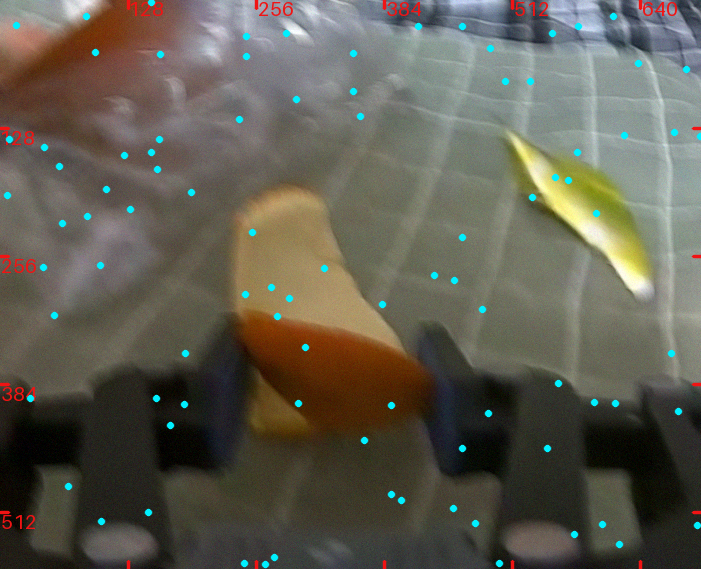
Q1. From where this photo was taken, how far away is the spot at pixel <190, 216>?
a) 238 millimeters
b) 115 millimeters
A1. a)

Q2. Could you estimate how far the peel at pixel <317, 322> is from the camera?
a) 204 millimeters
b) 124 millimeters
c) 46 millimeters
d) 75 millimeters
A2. b)

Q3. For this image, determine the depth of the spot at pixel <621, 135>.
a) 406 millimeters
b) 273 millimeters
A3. b)

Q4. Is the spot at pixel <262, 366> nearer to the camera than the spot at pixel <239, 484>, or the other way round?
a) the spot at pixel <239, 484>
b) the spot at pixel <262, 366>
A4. b)

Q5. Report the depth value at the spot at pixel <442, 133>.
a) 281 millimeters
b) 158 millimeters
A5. a)

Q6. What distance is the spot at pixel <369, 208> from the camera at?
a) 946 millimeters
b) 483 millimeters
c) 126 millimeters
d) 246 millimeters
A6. d)

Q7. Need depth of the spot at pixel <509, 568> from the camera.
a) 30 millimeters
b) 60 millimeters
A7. b)

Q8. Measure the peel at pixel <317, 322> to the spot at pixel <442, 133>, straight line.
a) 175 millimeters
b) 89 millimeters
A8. a)

